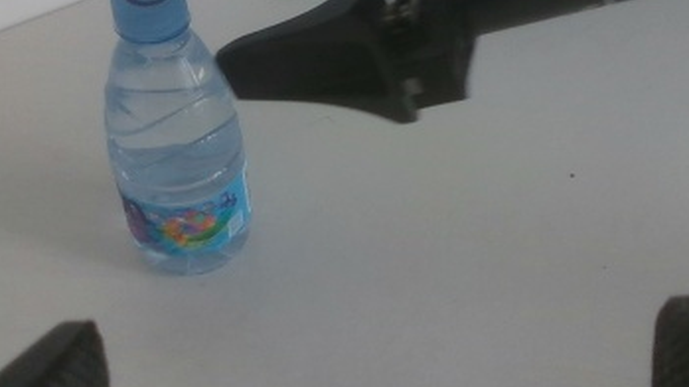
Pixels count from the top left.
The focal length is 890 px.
Question: How far away does the surface at 376,285 sit from the point where this was shot, in metres? Answer in a sentence.
Answer: The surface at 376,285 sits about 0.478 m away.

Question: In this picture, how far from the camera is the surface at 251,93, in metres? Tell me briefly.
Answer: Approximately 0.336 m.

Question: Where along the depth axis is the bottle at 174,145, counting from the camera, in metres? Tell me briefly.
Answer: Roughly 0.419 m from the viewpoint.

Question: Can you estimate how far the surface at 537,56 is from the bottle at 174,145, in metres? Tell me briefly.
Answer: Just about 0.291 m.

Question: What's the z-distance of the surface at 688,245 from the camera, in metres? Answer in a sentence.
Answer: The depth is 0.488 m.

Question: Tell me which of the surface at 597,370 and the surface at 537,56 is more distant from the lens. Answer in a sentence.
Answer: The surface at 537,56 is further.

Question: Please tell me the depth of the surface at 190,115 as seen from the camera. In metres, please. Tell me briefly.
Answer: Maybe 0.415 m.

Question: how far away is the surface at 459,30 from the camera in this shot
In metres, please. Answer in a sentence.
Answer: I'd estimate 0.305 m.

